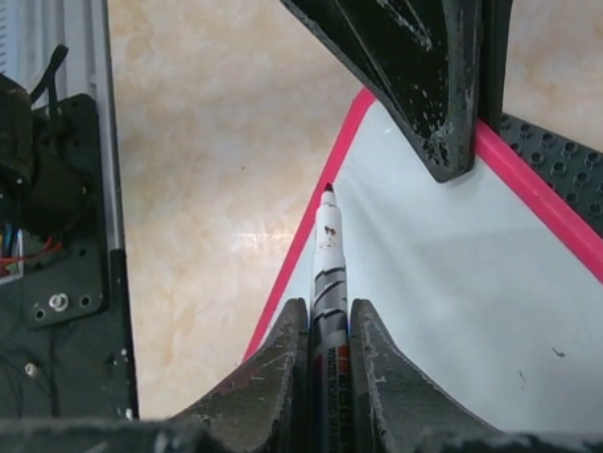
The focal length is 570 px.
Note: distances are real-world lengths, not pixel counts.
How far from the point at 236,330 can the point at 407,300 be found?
0.253 m

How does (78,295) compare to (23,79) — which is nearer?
(78,295)

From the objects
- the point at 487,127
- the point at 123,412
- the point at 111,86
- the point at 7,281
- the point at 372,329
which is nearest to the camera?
the point at 372,329

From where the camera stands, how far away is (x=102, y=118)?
51.3 centimetres

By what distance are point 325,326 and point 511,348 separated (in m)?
0.061

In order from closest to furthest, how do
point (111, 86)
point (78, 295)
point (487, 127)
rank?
1. point (487, 127)
2. point (78, 295)
3. point (111, 86)

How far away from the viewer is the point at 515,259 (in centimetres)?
14.7

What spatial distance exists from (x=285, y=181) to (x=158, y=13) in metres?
0.220

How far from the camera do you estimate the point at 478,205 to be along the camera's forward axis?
0.154 m

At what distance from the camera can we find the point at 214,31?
50.8 centimetres

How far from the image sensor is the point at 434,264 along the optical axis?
0.168 m

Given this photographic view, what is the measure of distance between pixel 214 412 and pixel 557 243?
0.322ft

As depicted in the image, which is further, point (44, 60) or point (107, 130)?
point (44, 60)

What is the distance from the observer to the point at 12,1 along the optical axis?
0.593m

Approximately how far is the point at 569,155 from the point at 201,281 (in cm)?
27.7

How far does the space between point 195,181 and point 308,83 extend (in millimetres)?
119

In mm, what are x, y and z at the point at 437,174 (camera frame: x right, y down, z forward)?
(38, -14, 158)

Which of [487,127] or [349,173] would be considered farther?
[349,173]

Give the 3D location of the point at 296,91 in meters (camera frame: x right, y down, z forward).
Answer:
(-0.003, -0.108, 0.462)

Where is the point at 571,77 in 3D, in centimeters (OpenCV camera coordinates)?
(19.4, -10.7, 39.4)

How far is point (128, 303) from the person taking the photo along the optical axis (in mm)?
452

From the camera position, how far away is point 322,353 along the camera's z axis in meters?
0.103

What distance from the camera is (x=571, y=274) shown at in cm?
13.5
